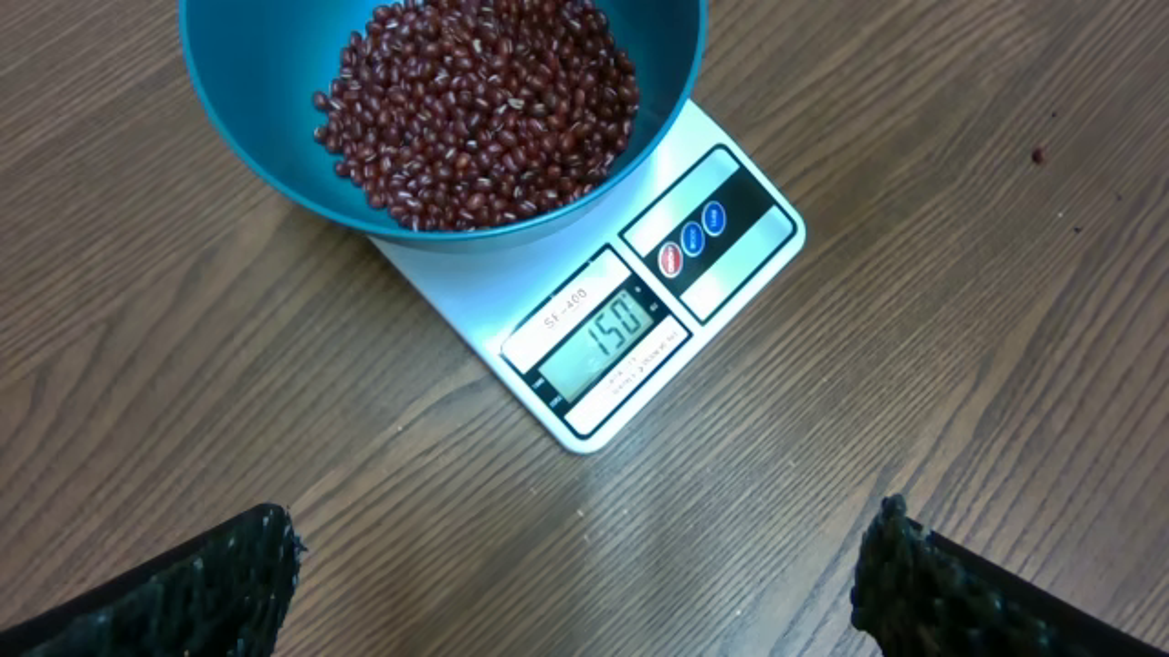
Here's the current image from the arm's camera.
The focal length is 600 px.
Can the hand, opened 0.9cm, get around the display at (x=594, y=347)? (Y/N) N
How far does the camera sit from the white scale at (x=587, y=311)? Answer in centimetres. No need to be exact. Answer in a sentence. Measured from the camera, the white scale at (x=587, y=311) is 26cm away.
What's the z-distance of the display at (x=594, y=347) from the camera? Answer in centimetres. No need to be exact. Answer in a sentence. The distance between the lens and the display at (x=594, y=347) is 26cm.
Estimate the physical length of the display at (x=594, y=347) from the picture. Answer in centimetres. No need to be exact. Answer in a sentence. Judging from the image, the display at (x=594, y=347) is about 5cm long.
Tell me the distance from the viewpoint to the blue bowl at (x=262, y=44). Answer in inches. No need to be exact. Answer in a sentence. Seen from the camera, the blue bowl at (x=262, y=44) lies at a depth of 8in.
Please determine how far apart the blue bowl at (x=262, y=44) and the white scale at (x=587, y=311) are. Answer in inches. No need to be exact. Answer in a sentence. The segment joining the blue bowl at (x=262, y=44) and the white scale at (x=587, y=311) has a length of 6in.
